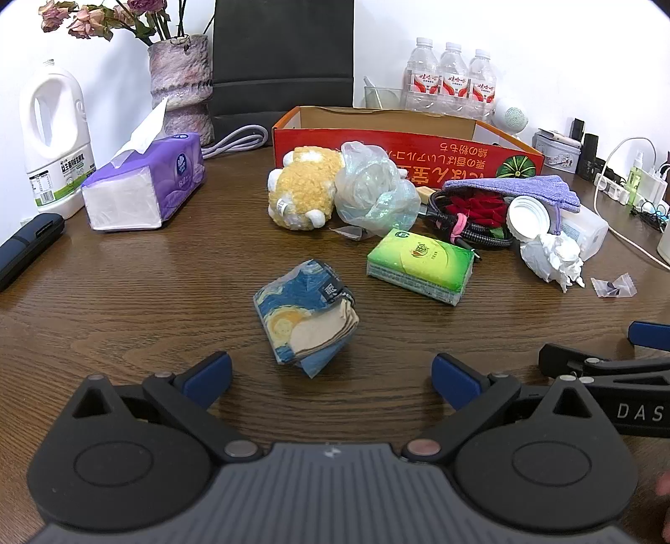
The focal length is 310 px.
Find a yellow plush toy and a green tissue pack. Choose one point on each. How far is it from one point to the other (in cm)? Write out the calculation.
Yellow plush toy: pixel (302, 191), depth ≈ 23.5 cm
Green tissue pack: pixel (421, 266), depth ≈ 19.4 cm
Offset across the image ≈ 10.0 cm
Depth offset = 23.5 - 19.4 = 4.1 cm
Straight-line distance = sqrt(offset across the image^2 + depth offset^2) = sqrt(10.0^2 + 4.1^2) = 10.8 cm
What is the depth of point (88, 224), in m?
0.295
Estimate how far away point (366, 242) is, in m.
0.255
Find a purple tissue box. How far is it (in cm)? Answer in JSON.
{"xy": [147, 188], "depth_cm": 24.6}
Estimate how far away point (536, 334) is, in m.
0.174
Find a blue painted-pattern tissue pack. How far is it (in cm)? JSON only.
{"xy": [307, 316], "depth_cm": 15.8}
